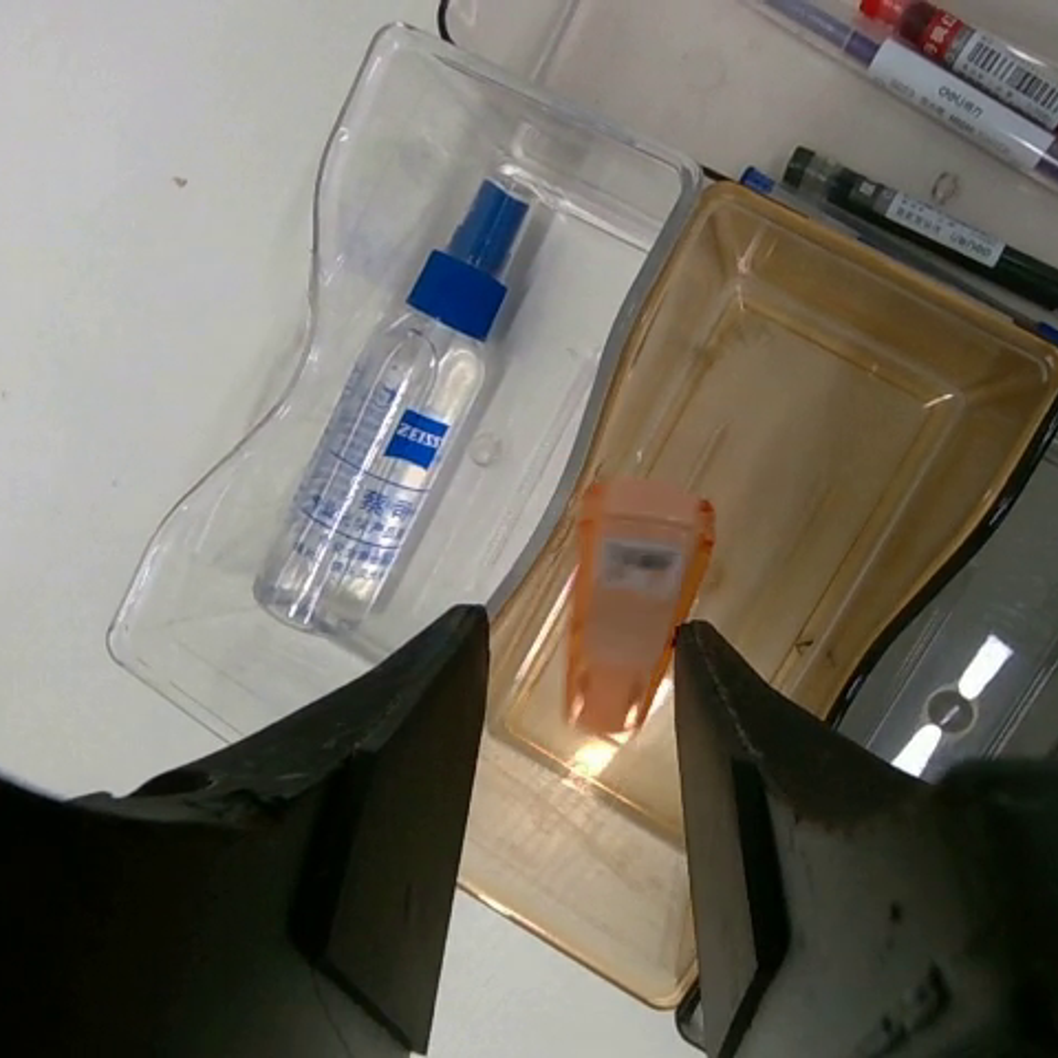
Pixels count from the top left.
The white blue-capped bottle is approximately 33 mm in width.
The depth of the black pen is 223 mm.
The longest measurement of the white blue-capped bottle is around 128 mm.
